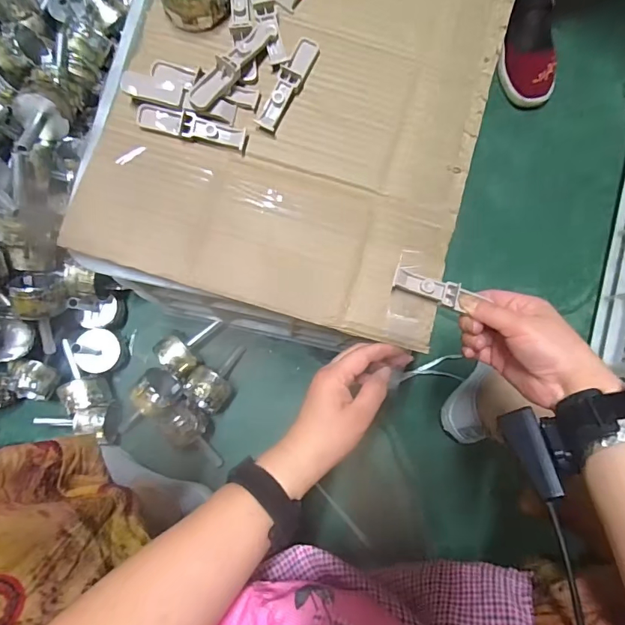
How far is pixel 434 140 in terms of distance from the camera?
412mm

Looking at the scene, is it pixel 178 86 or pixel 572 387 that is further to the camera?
pixel 178 86

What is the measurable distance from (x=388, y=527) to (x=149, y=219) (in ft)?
1.78

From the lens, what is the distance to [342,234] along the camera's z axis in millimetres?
397

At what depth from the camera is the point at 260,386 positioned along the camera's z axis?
678mm

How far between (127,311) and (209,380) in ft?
0.58

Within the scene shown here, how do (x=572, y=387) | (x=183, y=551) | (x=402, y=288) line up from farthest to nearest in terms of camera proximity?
1. (x=402, y=288)
2. (x=572, y=387)
3. (x=183, y=551)

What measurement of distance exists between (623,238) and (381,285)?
1.834ft

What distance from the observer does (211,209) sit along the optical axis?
39.5 cm

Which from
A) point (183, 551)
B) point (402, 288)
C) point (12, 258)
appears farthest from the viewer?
point (12, 258)

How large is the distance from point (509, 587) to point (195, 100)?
1.658 ft

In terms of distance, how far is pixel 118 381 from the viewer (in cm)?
66.4

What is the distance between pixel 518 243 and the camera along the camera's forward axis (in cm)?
73.4

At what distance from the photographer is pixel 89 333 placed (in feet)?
2.05

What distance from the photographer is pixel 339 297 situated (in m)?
0.39

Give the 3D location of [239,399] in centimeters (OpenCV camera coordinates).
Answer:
(-11.3, 13.5, 67.2)

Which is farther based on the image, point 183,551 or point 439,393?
point 439,393

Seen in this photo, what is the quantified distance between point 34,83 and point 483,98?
522 mm

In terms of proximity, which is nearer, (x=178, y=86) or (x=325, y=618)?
(x=325, y=618)

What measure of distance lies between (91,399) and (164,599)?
0.41 meters

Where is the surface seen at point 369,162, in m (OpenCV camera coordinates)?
(0.054, -0.140, 0.406)

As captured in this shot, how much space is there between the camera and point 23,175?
53.7 centimetres

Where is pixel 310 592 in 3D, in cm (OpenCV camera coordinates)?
(-0.1, 20.7, 32.0)
